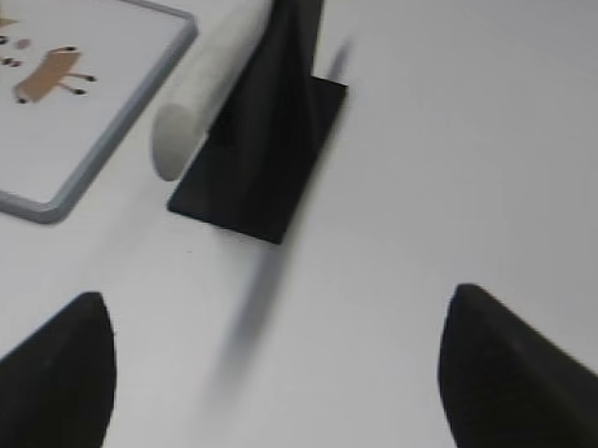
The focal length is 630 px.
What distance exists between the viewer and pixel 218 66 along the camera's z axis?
0.890 ft

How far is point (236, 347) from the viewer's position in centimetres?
34.7

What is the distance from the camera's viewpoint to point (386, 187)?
0.421m

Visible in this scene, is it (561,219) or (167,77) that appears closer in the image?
(561,219)

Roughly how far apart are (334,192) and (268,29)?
0.413 ft

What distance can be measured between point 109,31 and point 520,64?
324mm

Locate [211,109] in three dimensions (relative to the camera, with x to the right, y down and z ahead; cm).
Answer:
(-3.7, -4.9, 26.7)

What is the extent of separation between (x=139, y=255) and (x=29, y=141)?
0.384 feet

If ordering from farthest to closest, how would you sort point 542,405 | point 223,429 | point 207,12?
point 207,12, point 223,429, point 542,405

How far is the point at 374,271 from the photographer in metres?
0.382

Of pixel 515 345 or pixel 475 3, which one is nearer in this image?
pixel 515 345

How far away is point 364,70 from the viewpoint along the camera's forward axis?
48.9 cm

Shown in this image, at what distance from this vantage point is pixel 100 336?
0.350 feet

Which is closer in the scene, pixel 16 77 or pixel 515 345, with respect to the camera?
pixel 515 345

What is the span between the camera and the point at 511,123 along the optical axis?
464mm

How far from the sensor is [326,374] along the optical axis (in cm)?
34.1

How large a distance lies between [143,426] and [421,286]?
17.3cm

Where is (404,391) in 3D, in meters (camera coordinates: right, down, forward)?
(0.056, 0.088, 0.339)

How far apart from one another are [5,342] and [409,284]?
0.226 m

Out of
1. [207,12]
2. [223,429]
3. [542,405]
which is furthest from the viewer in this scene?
[207,12]

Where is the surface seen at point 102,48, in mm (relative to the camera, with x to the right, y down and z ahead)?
(-148, -133, 476)

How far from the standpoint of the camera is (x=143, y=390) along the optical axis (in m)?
0.329

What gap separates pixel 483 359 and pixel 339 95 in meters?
0.382
